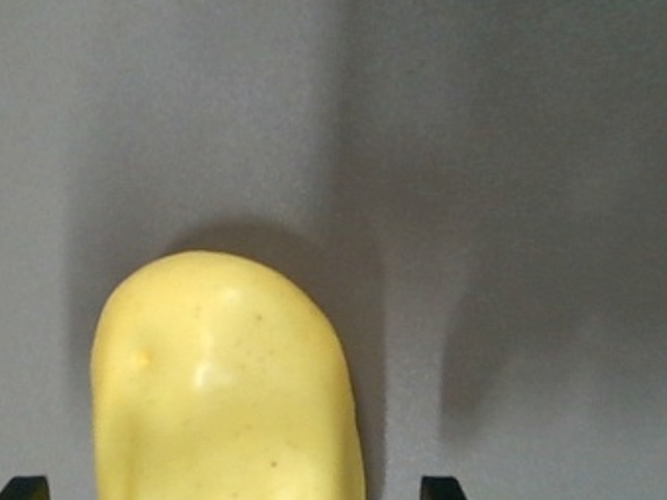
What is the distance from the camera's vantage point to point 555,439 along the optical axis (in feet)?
0.571

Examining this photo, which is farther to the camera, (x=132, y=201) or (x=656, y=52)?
(x=132, y=201)

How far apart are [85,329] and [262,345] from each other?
0.056m

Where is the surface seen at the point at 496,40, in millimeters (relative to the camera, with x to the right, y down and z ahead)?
(34, -44, 162)

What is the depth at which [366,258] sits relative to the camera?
17.5 centimetres

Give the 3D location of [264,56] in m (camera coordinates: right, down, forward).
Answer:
(-0.016, -0.044, 0.171)

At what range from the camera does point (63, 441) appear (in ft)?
0.644

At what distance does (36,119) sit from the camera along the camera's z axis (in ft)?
0.599

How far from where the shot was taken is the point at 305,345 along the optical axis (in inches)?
6.42

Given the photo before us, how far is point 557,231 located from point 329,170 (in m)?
0.051

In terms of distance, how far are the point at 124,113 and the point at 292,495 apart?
9.5cm

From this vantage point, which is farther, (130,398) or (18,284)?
(18,284)

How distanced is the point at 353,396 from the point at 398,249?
0.037 metres

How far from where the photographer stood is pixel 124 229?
0.183 metres

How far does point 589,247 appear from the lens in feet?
0.545

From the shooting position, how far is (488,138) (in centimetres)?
16.6

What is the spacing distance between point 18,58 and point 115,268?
0.056 metres

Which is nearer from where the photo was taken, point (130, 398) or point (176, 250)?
point (130, 398)

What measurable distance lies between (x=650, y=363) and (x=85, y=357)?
5.24 inches

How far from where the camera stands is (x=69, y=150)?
7.18 inches

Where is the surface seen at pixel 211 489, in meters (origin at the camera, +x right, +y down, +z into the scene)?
(-0.026, 0.050, 0.158)
